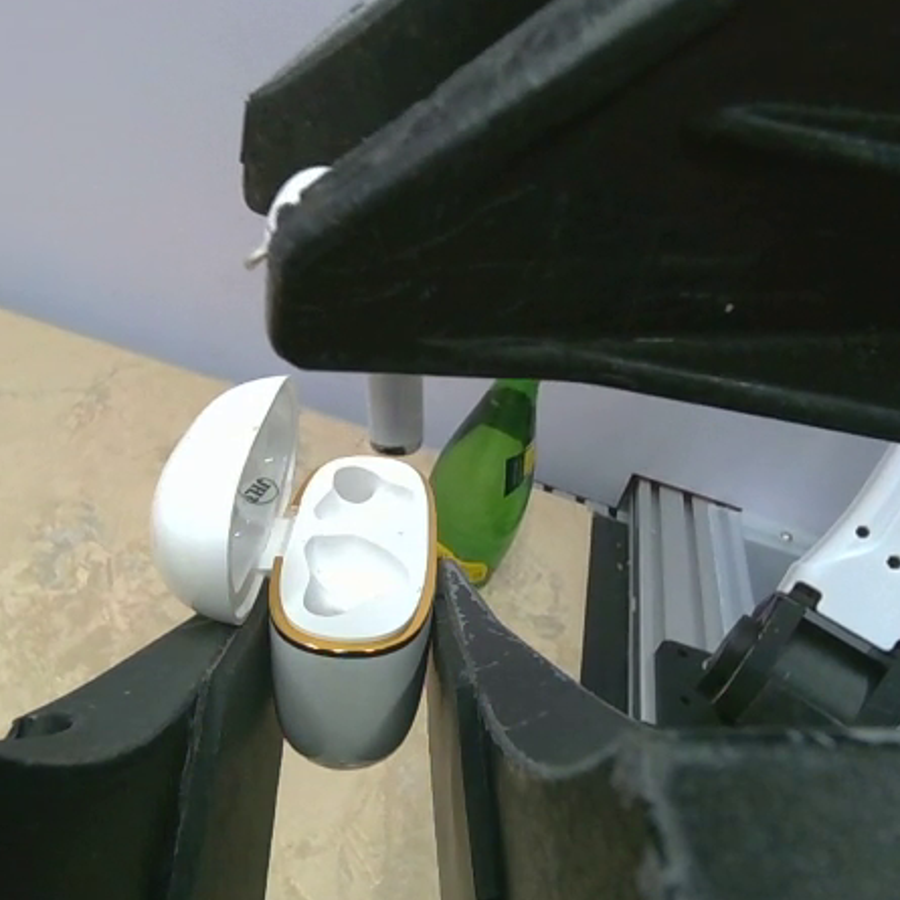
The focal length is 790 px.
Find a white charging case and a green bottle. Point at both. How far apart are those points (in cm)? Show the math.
White charging case: pixel (344, 549), depth ≈ 11.8 cm
Green bottle: pixel (480, 478), depth ≈ 49.4 cm
Gap in the image plane ≈ 5.8 cm
Depth gap = 49.4 - 11.8 = 37.6 cm
Total distance = sqrt(gap in the image plane^2 + depth gap^2) = sqrt(5.8^2 + 37.6^2) = 38.0 cm
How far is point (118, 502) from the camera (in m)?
0.54
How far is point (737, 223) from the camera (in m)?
0.06
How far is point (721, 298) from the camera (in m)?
0.07
